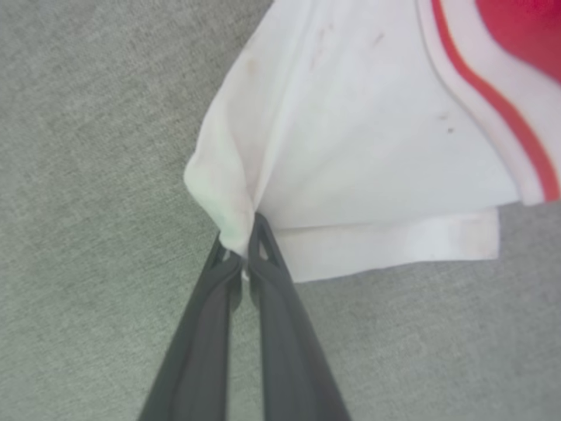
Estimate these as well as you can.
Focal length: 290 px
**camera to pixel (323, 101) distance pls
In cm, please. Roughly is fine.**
9

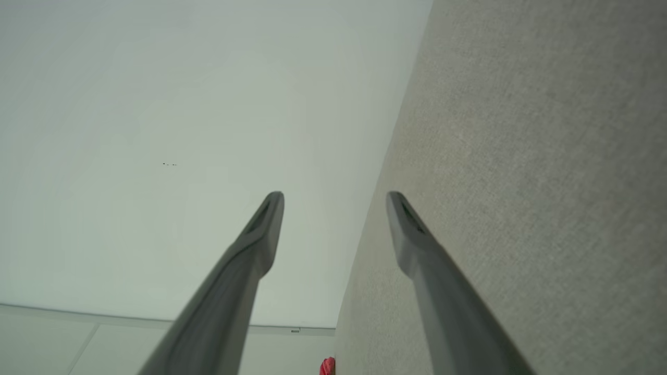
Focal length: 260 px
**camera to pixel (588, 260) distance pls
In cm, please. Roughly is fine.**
12

